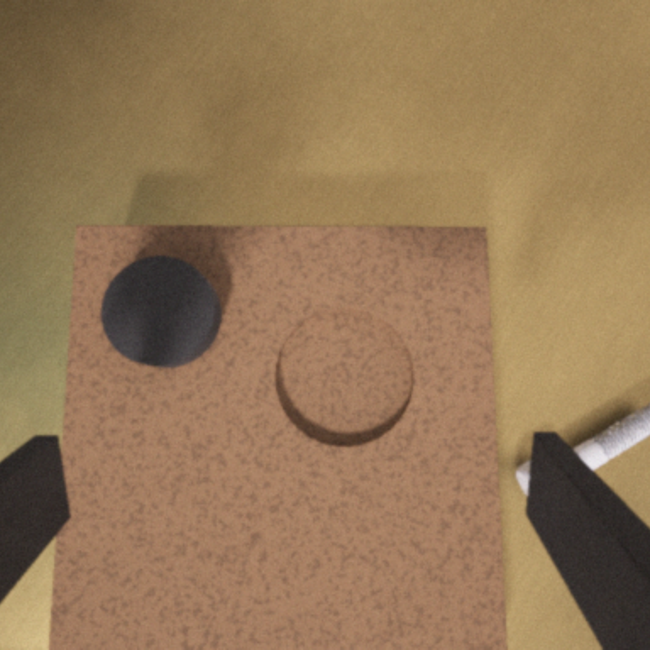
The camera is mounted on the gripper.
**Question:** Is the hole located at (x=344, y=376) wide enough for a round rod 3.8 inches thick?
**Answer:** nope

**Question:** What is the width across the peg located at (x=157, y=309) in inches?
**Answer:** 1.4 inches

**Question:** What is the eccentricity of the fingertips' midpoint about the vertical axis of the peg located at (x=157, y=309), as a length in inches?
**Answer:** 2.6 inches

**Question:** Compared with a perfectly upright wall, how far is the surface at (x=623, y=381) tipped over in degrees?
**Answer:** 90 deg

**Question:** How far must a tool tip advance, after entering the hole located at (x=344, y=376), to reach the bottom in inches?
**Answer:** 0.2 inches

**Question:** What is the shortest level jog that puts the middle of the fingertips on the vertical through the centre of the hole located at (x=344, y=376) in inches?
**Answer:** 1.1 inches

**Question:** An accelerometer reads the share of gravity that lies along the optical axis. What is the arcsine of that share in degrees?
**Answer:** 82 deg

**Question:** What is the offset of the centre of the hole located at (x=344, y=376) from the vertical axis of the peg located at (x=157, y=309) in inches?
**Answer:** 2.5 inches

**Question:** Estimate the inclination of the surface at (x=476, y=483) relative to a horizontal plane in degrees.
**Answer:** 0 deg

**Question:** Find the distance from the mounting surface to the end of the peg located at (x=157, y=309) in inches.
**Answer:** 0.5 inches

